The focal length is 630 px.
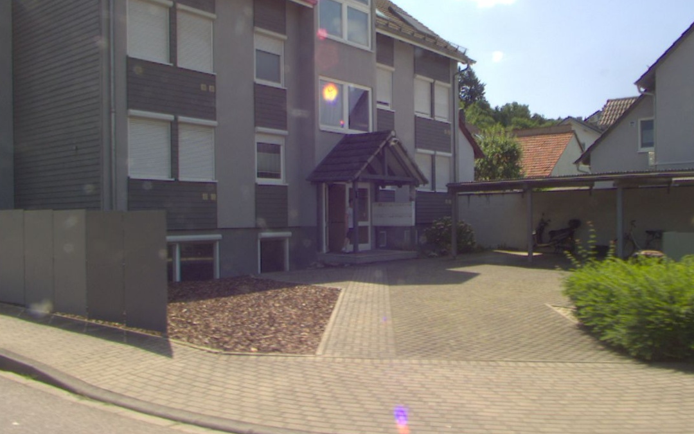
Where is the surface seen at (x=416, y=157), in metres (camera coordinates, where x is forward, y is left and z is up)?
(23.03, -2.52, 2.10)

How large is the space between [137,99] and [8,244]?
5.28m

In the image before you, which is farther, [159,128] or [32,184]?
[32,184]

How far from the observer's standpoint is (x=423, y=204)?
23.3m

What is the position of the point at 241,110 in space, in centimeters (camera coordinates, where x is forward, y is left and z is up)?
(1677, 280, 270)

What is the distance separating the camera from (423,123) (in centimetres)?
2338

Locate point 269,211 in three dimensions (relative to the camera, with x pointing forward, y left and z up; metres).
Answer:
(17.44, 2.12, 0.14)

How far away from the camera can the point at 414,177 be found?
19298mm

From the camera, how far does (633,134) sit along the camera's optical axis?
27.2m

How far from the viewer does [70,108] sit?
1471 centimetres

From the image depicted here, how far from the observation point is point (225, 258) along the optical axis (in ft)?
53.9

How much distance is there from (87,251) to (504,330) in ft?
18.7

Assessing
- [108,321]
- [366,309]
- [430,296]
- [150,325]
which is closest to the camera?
[150,325]

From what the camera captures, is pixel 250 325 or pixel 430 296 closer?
pixel 250 325

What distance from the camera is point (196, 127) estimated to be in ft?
51.6

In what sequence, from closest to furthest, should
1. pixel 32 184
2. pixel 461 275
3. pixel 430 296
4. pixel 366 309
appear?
pixel 366 309 < pixel 430 296 < pixel 461 275 < pixel 32 184

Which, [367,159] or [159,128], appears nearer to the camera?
[159,128]

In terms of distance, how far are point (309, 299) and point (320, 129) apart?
27.4ft

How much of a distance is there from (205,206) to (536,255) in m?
11.6

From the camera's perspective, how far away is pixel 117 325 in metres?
8.34

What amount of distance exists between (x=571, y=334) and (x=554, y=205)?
1521cm

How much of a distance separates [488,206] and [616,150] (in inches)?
303

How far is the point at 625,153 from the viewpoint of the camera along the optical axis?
27.4m
